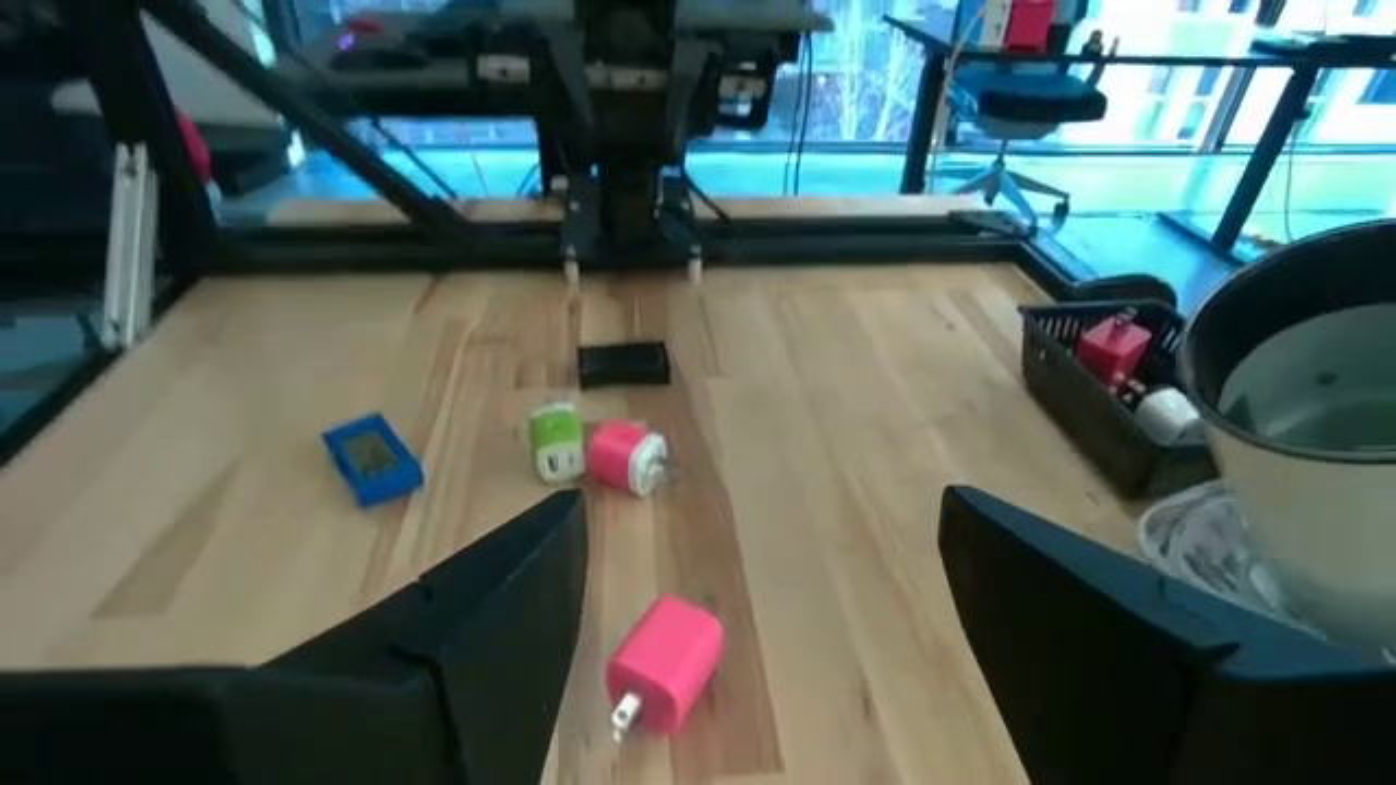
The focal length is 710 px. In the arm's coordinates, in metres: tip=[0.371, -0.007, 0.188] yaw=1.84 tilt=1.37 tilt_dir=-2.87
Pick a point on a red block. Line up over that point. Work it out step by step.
Red block: pixel (1115, 347)
Going straight down, the gripper lands: below the picture
Error right in the picture ≈ 0.241 m
Error up in the picture ≈ 0.304 m
Picture right, in the arm's axes = (cos(yaw), sin(yaw)) = (cos(1.84), sin(1.84)) = (-0.266, 0.964)
Picture up, in the arm's axes = (-sin(yaw), cos(yaw)) = (-0.964, -0.266)
Move = error right · picture right + error up · picture up = 0.241 · (-0.266, 0.964) + 0.304 · (-0.964, -0.266) = (-0.357, 0.151) m
Goal = tip + move = (0.371, -0.007) + (-0.357, 0.151) = (0.014, 0.144) m
Length of the move = √((-0.357)² + 0.151²) = 0.388 m
Already lined up (within 0.02 m)? 0.388 ≥ 0.02, so no
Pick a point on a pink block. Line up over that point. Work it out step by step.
Pink block: pixel (666, 655)
Going straight down, the gripper lands: below the picture
Error right in the picture ≈ -0.028 m
Error up in the picture ≈ 0.095 m
Picture right, in the arm's axes = (cos(yaw), sin(yaw)) = (cos(1.84), sin(1.84)) = (-0.266, 0.964)
Picture up, in the arm's axes = (-sin(yaw), cos(yaw)) = (-0.964, -0.266)
Move = error right · picture right + error up · picture up = -0.028 · (-0.266, 0.964) + 0.095 · (-0.964, -0.266) = (-0.084, -0.052) m
Goal = tip + move = (0.371, -0.007) + (-0.084, -0.052) = (0.287, -0.059) m
Length of the move = √((-0.084)² + (-0.052)²) = 0.099 m
Already lined up (within 0.02 m)? 0.099 ≥ 0.02, so no
